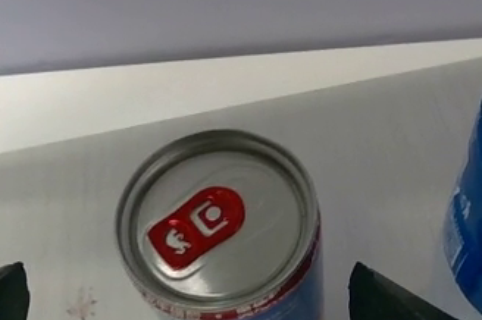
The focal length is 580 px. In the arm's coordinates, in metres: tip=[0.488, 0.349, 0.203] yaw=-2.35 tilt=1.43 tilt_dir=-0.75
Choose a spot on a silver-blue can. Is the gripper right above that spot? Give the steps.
Silver-blue can: pixel (224, 264)
Spot straight below the gripper: (185, 281)
Offset right in the image ≈ 0.013 m
Offset up in the image ≈ -0.001 m
Image right, in the arm's axes = (cos(yaw), sin(yaw)) = (cos(-2.35), sin(-2.35)) = (-0.703, -0.711)
Image up, in the arm's axes = (-sin(yaw), cos(yaw)) = (0.711, -0.703)
Move = offset right × image right + offset up × image up = 0.013 × (-0.703, -0.711) + (-0.001) × (0.711, -0.703) = (-0.010, -0.009) m
Target = tip + move = (0.488, 0.349) + (-0.010, -0.009) = (0.478, 0.340) m
Length of the move = √((-0.010)² + (-0.009)²) = 0.013 m
Lined up (within 0.02 m)? 0.013 < 0.02, so yes
